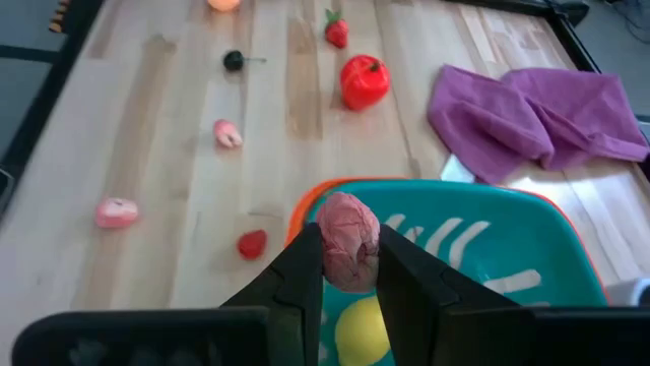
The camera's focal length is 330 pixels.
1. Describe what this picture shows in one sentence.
A black gripper holds a pink, wrinkled object above a teal basket on a wooden table, with several small fruit-like items and a purple cloth lying around it.
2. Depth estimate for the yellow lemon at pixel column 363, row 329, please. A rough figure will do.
24 cm
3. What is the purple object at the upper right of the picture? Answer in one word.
Cloth
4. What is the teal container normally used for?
Holding or draining food
